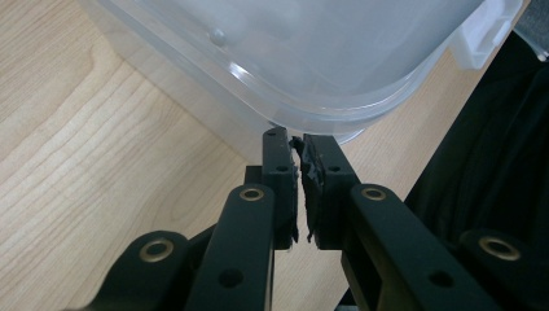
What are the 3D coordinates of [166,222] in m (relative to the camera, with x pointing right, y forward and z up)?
(-0.074, 0.193, -0.047)

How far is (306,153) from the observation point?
10.9cm

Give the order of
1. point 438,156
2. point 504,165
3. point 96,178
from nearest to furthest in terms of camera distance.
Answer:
point 96,178 → point 504,165 → point 438,156

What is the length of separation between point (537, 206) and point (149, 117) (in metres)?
0.31

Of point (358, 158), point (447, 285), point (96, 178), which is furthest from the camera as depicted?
point (358, 158)

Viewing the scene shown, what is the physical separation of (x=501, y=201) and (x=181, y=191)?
0.862ft

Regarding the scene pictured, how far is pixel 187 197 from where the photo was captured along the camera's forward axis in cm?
19.8

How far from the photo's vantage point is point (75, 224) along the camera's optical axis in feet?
0.60

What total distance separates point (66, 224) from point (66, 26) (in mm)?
144

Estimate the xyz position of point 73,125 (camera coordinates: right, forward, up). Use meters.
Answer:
(-0.140, 0.194, 0.021)

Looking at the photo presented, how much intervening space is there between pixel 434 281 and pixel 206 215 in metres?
0.17

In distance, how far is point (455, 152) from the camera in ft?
0.92

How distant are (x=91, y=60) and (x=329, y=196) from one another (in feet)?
0.69

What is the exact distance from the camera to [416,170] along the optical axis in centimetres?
22.8

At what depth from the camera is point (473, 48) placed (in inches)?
6.66

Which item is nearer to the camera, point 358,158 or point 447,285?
point 447,285

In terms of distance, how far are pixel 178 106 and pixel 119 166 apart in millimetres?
58

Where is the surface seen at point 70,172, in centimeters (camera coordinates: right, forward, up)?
(-13.8, 18.9, -1.2)

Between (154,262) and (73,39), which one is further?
(73,39)

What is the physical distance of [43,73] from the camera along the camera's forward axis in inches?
7.77

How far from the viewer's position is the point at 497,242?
0.200ft

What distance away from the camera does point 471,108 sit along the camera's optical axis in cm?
30.9
